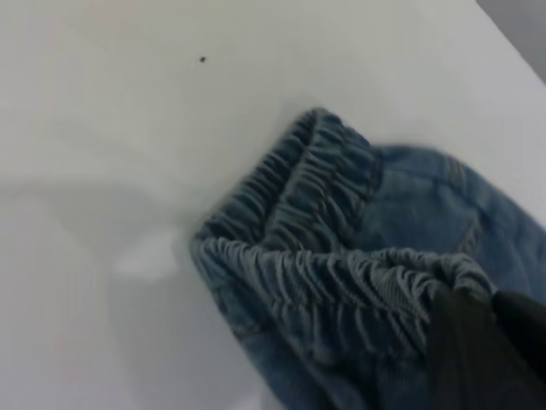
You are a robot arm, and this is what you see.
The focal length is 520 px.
1. Does the point at [45, 377] fall at a range of less than 4 inches from the camera? Yes or no?
No
2. Does the point at [148, 382] fall at a range of less than 6 inches from the camera? Yes or no?
No
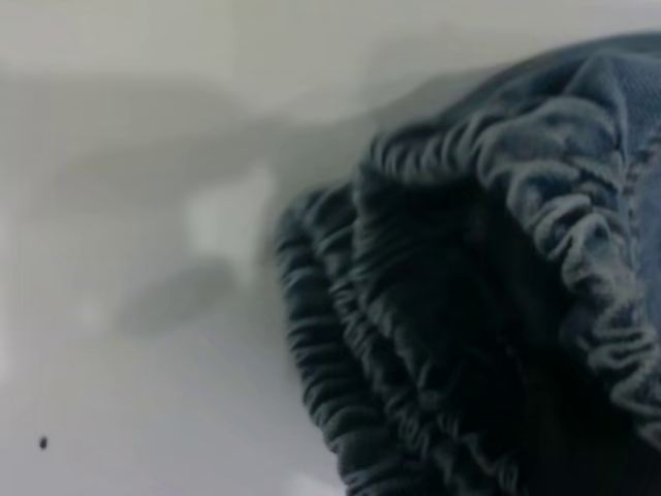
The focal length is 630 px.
3. Does the point at [2, 226] fall at a range of less than 2.7 inches from the camera? Yes or no?
No
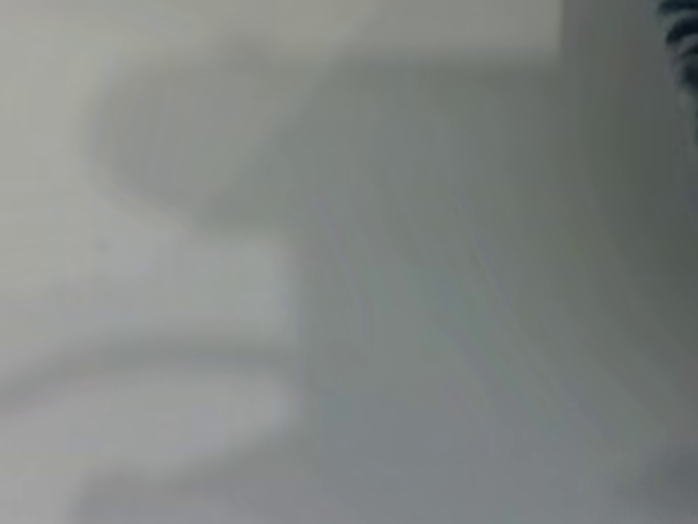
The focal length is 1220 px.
4. Does the point at [13, 169] fall at a range of less than 20 inches from the camera? Yes or no?
Yes
